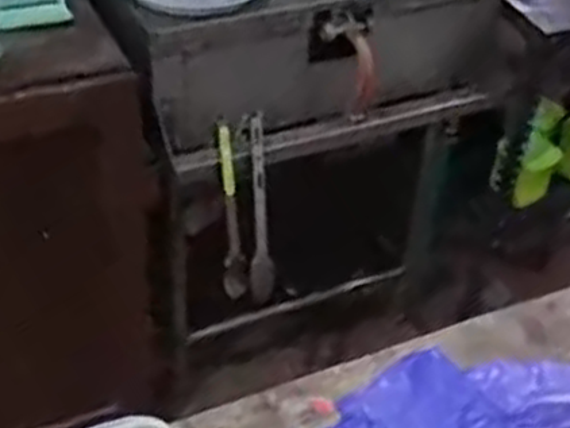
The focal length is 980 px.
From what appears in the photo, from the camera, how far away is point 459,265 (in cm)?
188.6

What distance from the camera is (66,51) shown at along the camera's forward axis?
127.4 centimetres

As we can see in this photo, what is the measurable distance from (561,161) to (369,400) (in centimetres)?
124.0

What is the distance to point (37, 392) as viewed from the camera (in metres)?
1.44

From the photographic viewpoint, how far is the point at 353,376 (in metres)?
0.77

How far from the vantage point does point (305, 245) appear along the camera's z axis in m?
1.93

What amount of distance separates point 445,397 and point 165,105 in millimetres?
840

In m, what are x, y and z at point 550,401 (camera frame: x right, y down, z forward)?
(0.162, 0.115, 0.583)

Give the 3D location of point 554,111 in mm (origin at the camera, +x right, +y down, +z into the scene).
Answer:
(463, -174, 1685)

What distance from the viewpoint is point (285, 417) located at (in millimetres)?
751

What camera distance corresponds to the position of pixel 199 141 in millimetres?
1390

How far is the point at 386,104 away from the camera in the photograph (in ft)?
5.34

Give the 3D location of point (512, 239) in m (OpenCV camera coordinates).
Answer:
(0.430, 0.049, 1.834)

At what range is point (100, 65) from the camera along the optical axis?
4.146ft
